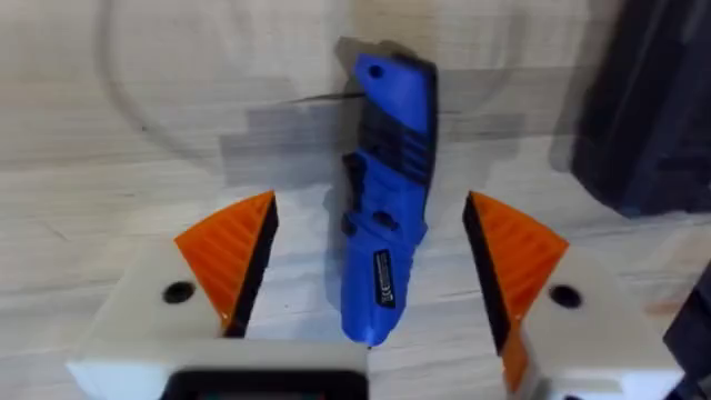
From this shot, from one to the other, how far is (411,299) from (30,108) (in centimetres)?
27.6

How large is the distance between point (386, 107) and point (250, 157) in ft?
0.29

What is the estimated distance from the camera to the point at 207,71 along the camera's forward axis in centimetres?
21.7

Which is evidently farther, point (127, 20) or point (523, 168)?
point (523, 168)

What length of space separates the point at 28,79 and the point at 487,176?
0.27m

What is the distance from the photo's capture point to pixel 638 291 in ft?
1.27

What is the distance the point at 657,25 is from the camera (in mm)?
214

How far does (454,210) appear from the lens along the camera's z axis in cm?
29.4

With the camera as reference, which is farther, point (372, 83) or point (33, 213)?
point (33, 213)

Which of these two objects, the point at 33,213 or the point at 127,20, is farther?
the point at 33,213

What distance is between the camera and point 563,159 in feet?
0.96

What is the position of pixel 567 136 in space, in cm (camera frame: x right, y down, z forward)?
(14.3, -4.0, 28.2)

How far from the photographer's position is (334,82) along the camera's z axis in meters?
0.23

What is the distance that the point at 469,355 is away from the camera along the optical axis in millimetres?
385

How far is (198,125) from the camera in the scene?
22.9 cm

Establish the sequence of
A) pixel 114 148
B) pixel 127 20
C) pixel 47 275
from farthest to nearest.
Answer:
pixel 47 275, pixel 114 148, pixel 127 20

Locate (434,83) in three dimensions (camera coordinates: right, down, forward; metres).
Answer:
(0.039, -0.058, 0.214)

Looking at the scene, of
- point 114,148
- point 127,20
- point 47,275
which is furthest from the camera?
point 47,275

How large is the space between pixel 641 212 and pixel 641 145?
0.164 feet

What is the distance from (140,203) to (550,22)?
0.27 metres

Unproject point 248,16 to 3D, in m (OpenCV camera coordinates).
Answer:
(-0.057, -0.091, 0.208)

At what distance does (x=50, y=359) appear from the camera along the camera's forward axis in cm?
29.0

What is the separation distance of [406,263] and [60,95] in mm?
212
